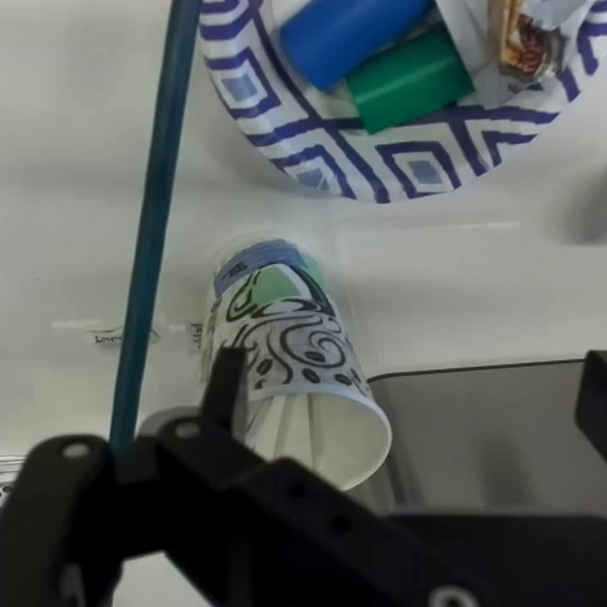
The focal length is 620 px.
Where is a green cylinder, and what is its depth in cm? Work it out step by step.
Pixel: (409, 80)
Edge pixels: (389, 48), (424, 116)
Apparent size = sqrt((424 - 389)^2 + (116 - 48)^2) = 76 px
Physical size ≈ 3.0 cm
Distance from the camera = focal length * physical size / apparent size = 620 * 3.0 / 76 = 24.5 cm
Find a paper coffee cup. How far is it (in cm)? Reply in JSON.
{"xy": [299, 337], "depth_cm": 25.0}
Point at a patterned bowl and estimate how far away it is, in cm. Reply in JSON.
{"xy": [426, 172], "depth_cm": 26.4}
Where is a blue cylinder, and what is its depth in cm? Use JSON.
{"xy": [341, 38], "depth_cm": 22.8}
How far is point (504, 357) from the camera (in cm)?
41.3
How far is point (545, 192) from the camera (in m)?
0.318
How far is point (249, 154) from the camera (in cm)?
28.1
